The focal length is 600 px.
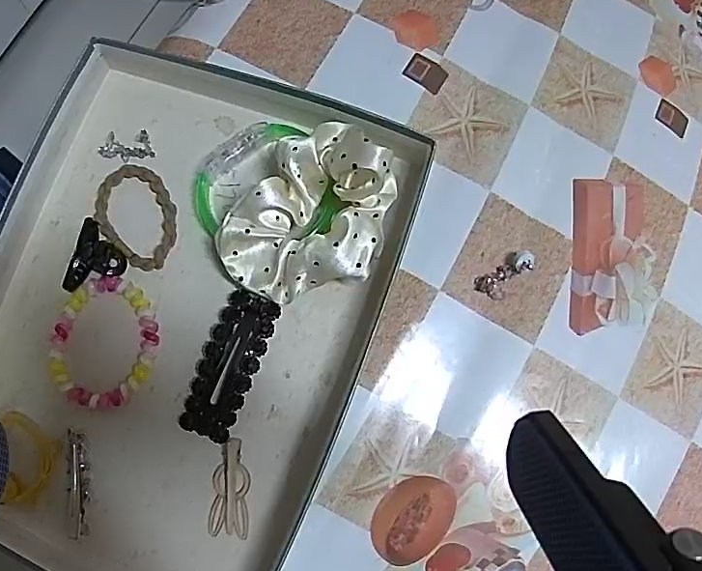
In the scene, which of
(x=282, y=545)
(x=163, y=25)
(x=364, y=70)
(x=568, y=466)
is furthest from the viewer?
(x=163, y=25)

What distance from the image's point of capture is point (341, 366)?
31.4 centimetres

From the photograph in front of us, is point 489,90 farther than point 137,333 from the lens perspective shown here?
Yes

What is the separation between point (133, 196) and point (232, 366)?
113 millimetres

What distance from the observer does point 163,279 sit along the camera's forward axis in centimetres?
31.3

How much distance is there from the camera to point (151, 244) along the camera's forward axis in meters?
0.32

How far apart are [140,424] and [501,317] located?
8.12 inches

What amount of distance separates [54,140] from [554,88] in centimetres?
31.1

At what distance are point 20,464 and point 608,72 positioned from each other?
0.44 metres

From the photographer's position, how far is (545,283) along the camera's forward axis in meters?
0.33

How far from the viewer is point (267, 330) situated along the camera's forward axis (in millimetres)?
305

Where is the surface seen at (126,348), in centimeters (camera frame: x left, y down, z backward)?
(12.1, 3.5, -30.6)

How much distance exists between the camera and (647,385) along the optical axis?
322 mm

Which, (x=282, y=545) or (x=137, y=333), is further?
(x=137, y=333)

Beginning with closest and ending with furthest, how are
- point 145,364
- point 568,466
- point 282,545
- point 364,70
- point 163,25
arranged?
point 568,466, point 282,545, point 145,364, point 364,70, point 163,25

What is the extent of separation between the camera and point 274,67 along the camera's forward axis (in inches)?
13.52

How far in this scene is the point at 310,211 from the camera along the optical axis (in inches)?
11.80

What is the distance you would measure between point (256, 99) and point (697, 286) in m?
0.30

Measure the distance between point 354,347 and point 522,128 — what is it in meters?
0.17

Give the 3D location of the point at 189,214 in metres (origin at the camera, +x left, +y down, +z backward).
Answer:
(0.089, -0.039, -0.320)

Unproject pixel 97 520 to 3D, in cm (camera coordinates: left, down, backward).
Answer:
(13.6, 13.3, -29.0)

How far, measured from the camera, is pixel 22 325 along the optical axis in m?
0.31
